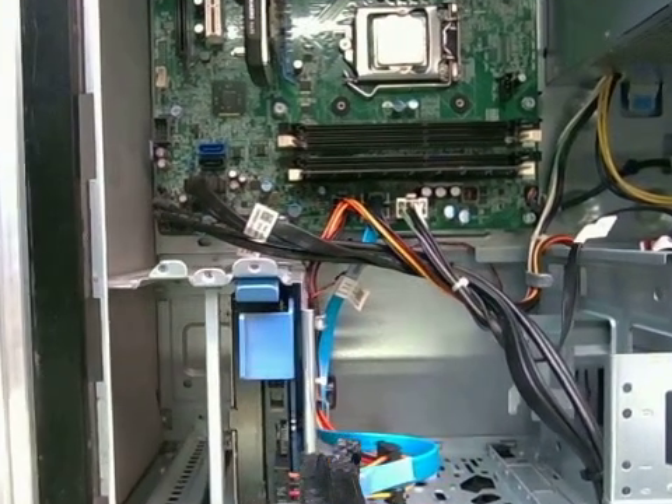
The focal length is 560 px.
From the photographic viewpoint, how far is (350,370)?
1.236 ft

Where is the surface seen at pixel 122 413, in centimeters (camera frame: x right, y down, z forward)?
(-11.0, 8.4, 27.7)

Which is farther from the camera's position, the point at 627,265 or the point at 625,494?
the point at 627,265

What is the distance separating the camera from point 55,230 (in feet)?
0.63

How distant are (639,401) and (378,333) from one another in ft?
0.60

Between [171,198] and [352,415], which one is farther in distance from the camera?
[352,415]

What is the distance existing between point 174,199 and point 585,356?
28.4 centimetres

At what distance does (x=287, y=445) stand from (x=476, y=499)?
14.8 centimetres

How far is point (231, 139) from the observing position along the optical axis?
35.0cm

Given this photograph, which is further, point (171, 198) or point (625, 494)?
point (171, 198)

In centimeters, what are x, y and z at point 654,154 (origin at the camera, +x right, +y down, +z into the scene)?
(20.7, -6.3, 37.5)

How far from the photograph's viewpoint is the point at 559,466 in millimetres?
342

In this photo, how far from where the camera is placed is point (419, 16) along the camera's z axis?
0.35 metres

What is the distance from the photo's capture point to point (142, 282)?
8.44 inches

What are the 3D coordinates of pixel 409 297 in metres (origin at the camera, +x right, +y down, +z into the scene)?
(0.049, 0.031, 0.378)

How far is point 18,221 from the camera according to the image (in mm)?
361

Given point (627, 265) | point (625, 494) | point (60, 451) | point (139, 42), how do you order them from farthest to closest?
point (139, 42), point (627, 265), point (625, 494), point (60, 451)

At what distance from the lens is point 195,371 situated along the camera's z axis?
0.37 m

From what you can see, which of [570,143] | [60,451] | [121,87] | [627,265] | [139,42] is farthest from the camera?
[570,143]

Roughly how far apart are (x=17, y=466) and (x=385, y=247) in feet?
0.98

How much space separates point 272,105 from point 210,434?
21.4cm

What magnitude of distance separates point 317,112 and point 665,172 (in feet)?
0.75

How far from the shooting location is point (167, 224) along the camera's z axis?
0.34 metres
